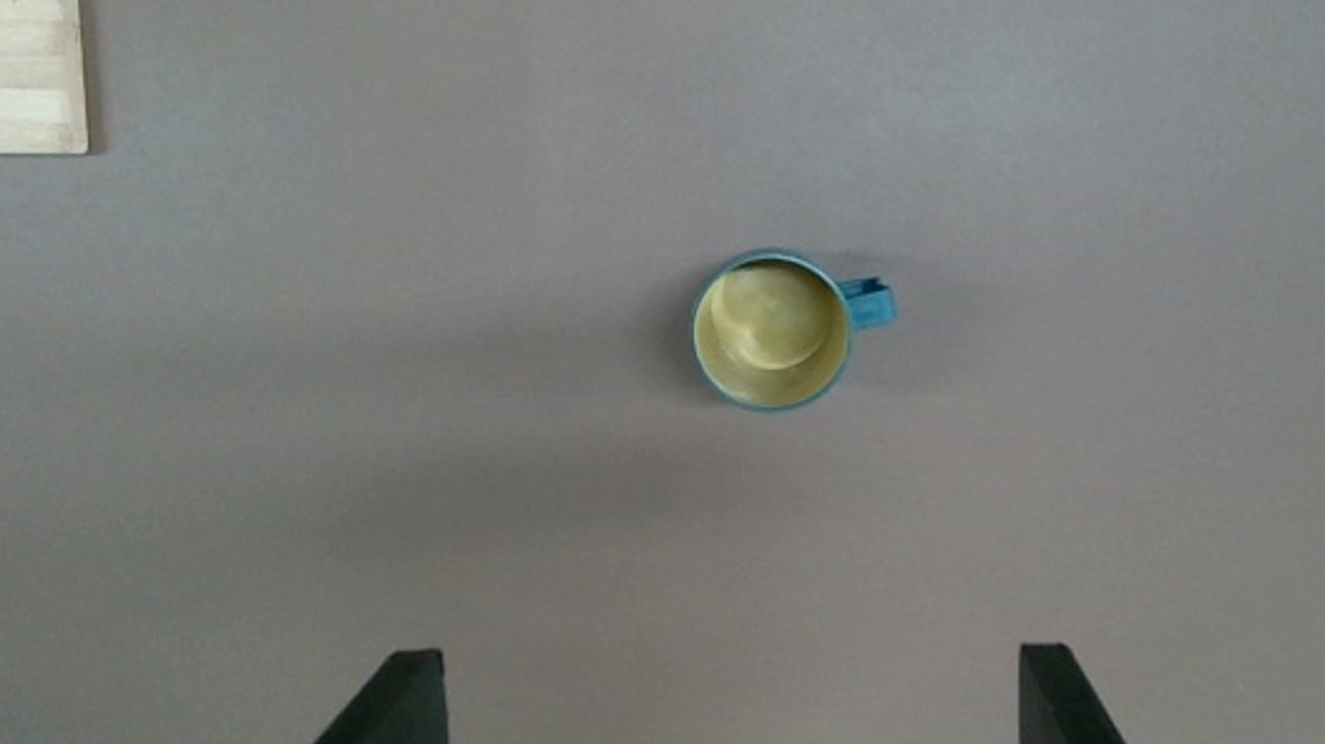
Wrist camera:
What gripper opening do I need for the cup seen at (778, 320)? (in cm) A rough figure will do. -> 9 cm
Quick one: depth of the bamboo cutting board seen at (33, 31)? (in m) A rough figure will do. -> 0.54 m
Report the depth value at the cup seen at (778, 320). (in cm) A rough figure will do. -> 56 cm
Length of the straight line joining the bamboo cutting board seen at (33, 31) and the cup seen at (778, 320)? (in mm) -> 451 mm
